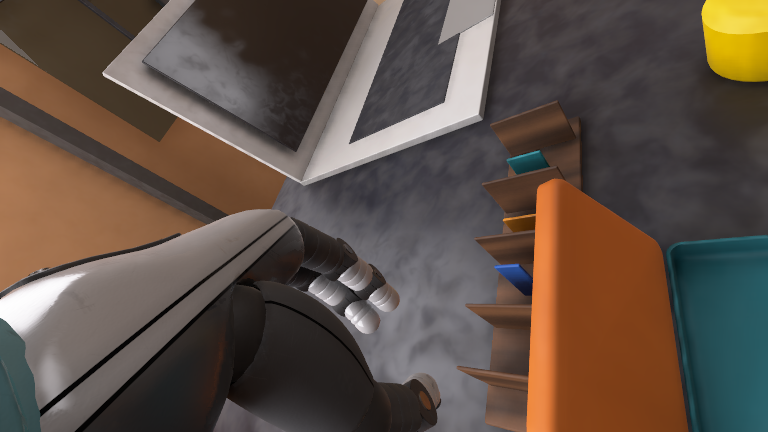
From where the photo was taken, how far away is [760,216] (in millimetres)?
257

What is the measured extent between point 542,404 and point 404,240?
0.337m

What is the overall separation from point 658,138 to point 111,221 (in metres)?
2.089

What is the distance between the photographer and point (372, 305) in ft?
1.548

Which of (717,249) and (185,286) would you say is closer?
(185,286)

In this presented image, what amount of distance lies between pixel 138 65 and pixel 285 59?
306 mm

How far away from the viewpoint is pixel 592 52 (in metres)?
0.447

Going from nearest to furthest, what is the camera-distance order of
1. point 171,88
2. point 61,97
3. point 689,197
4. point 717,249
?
point 717,249 → point 689,197 → point 171,88 → point 61,97

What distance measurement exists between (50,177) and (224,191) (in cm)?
76.7

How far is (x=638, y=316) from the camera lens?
0.220 metres

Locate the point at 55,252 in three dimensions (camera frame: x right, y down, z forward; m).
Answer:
(-1.439, 0.160, 1.531)

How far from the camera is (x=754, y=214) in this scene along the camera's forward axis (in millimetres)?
259

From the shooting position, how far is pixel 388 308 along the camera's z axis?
19.1 cm

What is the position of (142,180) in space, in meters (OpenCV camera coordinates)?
(-1.165, -0.171, 1.686)

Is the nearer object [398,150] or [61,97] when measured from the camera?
[398,150]

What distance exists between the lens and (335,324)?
0.302ft

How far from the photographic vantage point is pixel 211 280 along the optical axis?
0.074m

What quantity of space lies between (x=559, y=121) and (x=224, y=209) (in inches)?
81.91

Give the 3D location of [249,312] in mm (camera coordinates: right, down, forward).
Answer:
(-30, 22, 79)

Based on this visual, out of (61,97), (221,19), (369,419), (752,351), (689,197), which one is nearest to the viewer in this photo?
(369,419)

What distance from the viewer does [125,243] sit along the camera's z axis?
1.721m

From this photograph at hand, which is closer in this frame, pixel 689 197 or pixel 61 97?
pixel 689 197

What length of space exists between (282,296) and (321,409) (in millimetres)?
29
